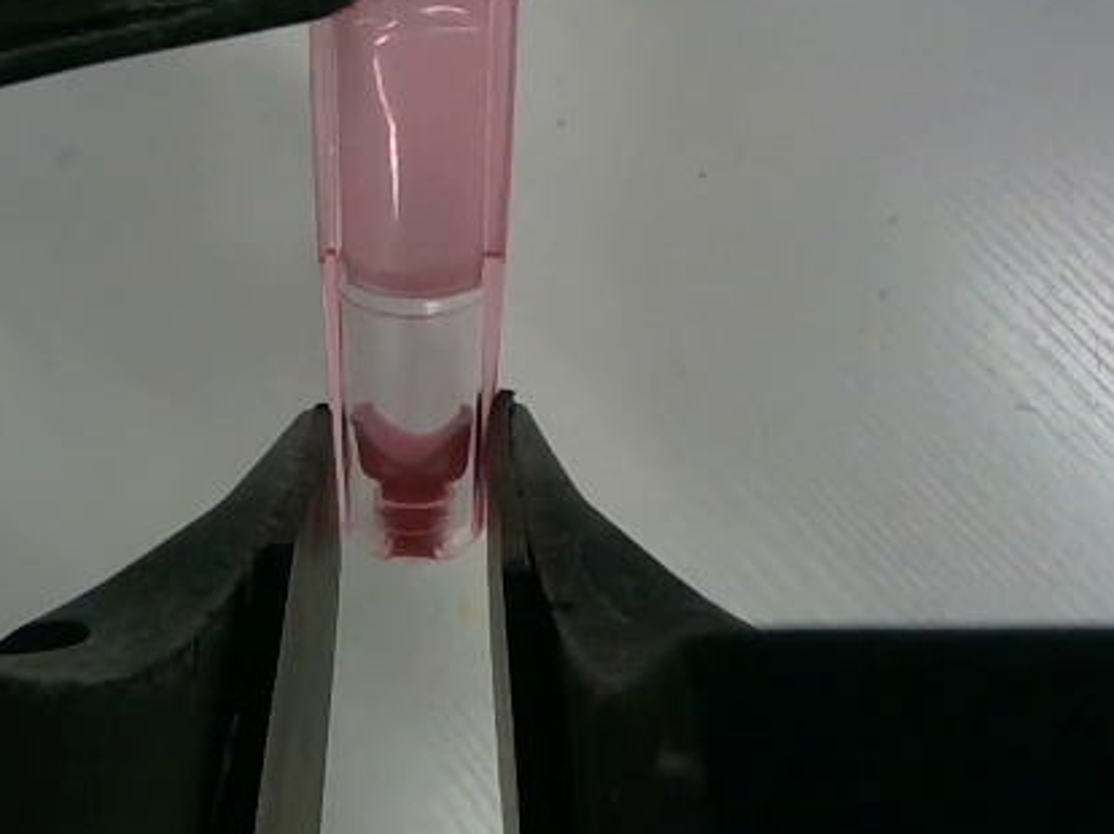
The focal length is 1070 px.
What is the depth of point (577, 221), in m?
0.267
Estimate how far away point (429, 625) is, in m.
0.265
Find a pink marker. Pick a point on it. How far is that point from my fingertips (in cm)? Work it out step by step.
Where the fingertips would meet: at (416, 431), depth ≈ 14.9 cm
Pink marker: at (415, 63), depth ≈ 13.0 cm
Ahead = object depth - fingertip depth = 13.0 - 14.9 = -1.9 cm
Right of the fingertips ≈ 0.1 cm
Down from the fingertips ≈ -4.7 cm
Total distance = √(ahead² + right² + down²) = √((-1.9)² + 0.1² + (-4.7)²) = 5.1 cm
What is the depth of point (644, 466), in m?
0.255
